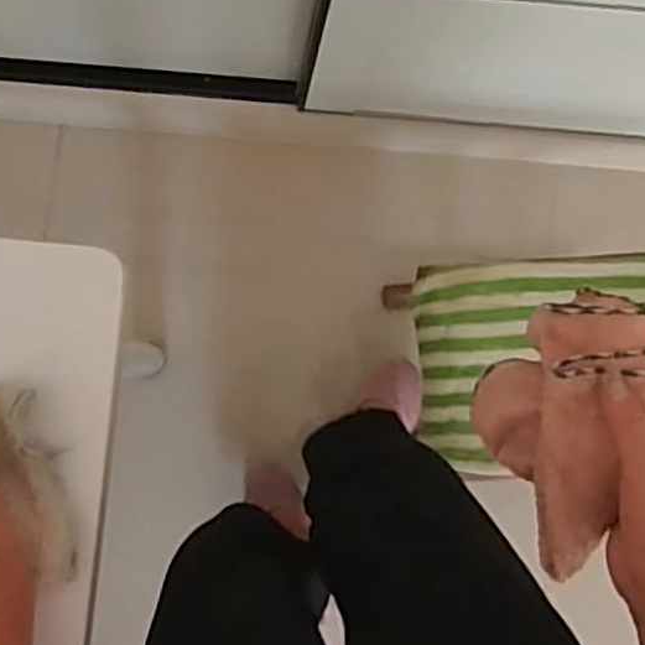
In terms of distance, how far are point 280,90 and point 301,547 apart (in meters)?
0.65

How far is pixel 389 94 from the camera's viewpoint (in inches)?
44.35

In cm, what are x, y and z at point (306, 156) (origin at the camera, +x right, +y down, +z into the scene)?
(-2.7, -27.2, 125.0)

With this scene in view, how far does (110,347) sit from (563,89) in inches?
36.92

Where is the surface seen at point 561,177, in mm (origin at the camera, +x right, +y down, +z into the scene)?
(386, -239, 1280)

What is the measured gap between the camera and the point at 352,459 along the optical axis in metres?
1.00

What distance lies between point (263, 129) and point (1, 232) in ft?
1.50

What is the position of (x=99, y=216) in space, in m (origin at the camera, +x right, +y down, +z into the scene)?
(-0.371, -0.178, 1.263)

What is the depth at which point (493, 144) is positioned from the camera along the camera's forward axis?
1278 mm

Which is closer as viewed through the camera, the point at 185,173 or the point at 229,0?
the point at 229,0

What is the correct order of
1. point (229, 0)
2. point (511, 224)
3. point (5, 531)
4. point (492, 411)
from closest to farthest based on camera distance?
point (5, 531)
point (492, 411)
point (229, 0)
point (511, 224)

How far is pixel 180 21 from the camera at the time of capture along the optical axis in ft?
3.39

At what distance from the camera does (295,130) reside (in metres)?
1.24

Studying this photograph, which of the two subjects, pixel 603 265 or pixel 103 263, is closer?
pixel 103 263

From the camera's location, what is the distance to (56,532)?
1.457ft

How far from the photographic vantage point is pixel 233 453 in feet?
3.95

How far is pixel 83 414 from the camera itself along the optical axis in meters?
0.46

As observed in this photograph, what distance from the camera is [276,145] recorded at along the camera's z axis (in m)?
1.25

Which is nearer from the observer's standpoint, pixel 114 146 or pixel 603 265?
pixel 603 265

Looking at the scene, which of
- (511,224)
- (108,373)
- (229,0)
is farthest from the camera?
(511,224)

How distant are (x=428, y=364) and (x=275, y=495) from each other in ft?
1.17

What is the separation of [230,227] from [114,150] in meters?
0.23

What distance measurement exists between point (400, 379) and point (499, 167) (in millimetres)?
388
